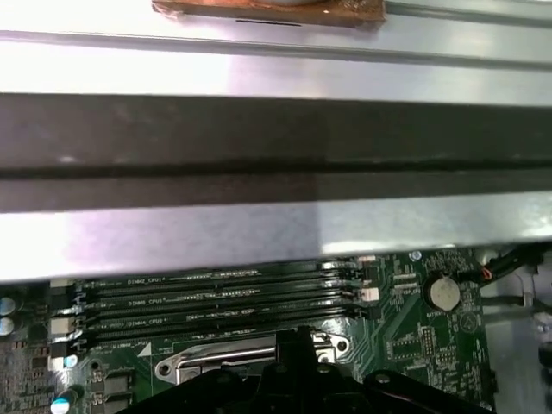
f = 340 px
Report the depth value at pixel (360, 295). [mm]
The camera is 182 mm from pixel (360, 295).
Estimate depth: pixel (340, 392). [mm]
Its depth is about 97 mm.
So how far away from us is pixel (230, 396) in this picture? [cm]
It's 10.0 cm away.
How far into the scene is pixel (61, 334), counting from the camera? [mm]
Around 149 mm.
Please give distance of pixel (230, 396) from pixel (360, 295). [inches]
It's about 4.0 in.
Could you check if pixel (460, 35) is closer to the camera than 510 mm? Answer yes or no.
Yes
